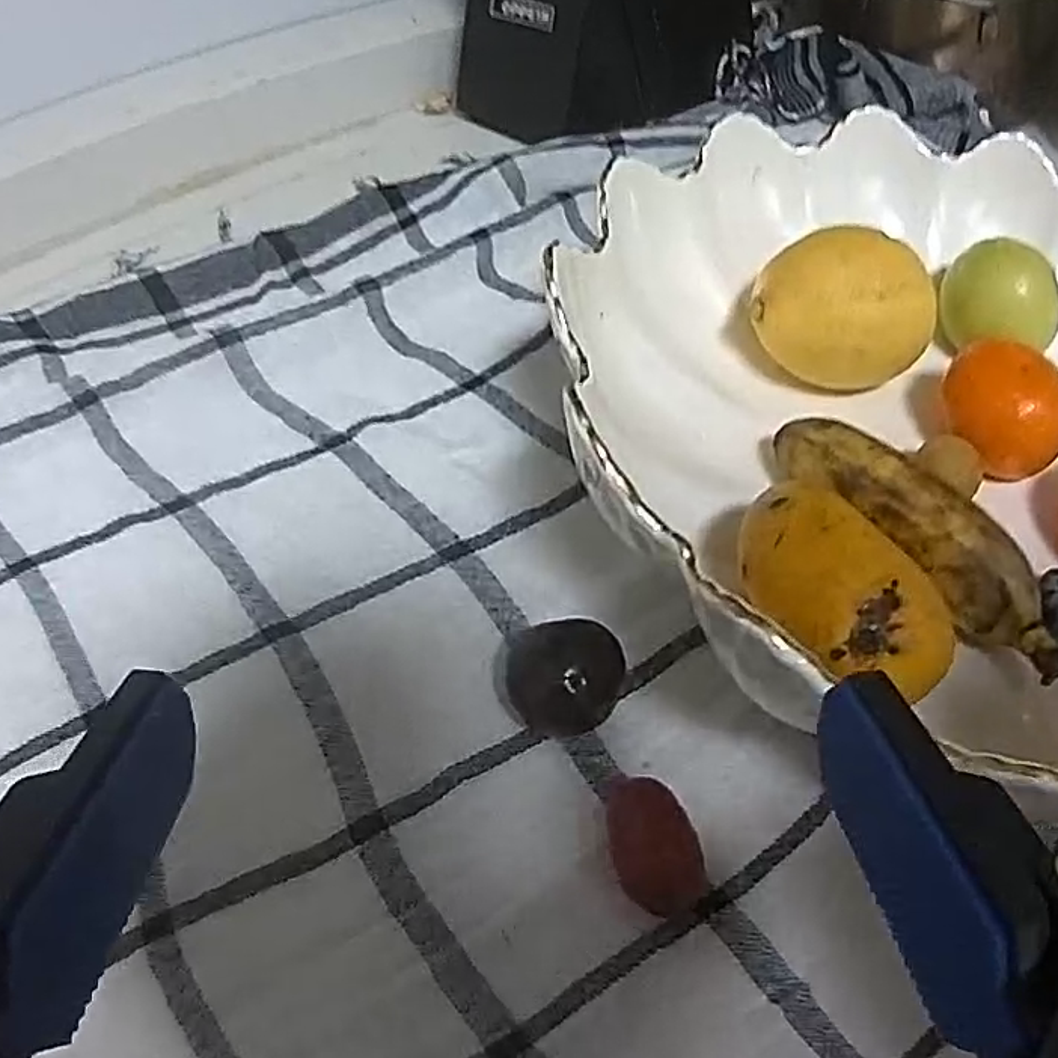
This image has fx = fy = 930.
Q1. Hey, how wide's the dark round fruit at column 561, row 663? (Unit: meters)
A1. 0.028

Q2. Distance of the dark round fruit at column 561, row 663 relative to the knife block at column 611, row 32? (Unit: meters)
A2. 0.323

Q3. Guess how far the knife block is from the lens. (Unit: meters)
A3. 0.416

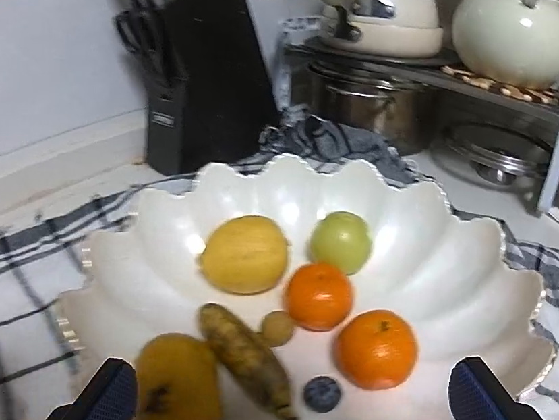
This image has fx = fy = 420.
Q4. Hey, how wide's the small round fruit at column 374, row 347? (Unit: meters)
A4. 0.045

Q5. Distance of the scalloped white bowl at column 434, row 268 relative to the small round fruit at column 374, row 347? (Unit: meters)
A5. 0.112

Q6. Guess how far the banana is from the lens. (Unit: meters)
A6. 0.218

